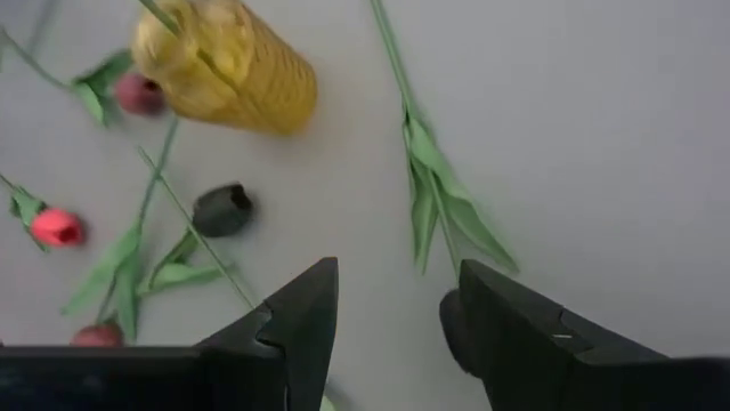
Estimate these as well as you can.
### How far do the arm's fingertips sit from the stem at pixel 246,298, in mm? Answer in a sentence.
The distance separating the stem at pixel 246,298 from the fingertips is 199 mm.

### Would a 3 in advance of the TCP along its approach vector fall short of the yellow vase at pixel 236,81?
yes

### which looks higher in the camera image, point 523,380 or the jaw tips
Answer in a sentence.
In the camera image, the jaw tips appear higher than point 523,380.

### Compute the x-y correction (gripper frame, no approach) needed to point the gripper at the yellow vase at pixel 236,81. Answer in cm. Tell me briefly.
Move the gripper 7.8 cm left and 5.0 cm up.

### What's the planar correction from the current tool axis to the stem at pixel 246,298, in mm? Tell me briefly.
You'd move 100 mm left and 104 mm down.

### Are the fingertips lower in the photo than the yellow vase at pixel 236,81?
Yes.

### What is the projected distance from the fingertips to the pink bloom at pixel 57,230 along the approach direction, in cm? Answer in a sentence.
Measured along the approach axis, the fingertips are short of the pink bloom at pixel 57,230 by 21.4 cm.

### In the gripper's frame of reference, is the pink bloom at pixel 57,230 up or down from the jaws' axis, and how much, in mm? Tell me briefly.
Shift 83 mm down.

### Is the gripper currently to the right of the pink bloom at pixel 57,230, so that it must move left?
yes

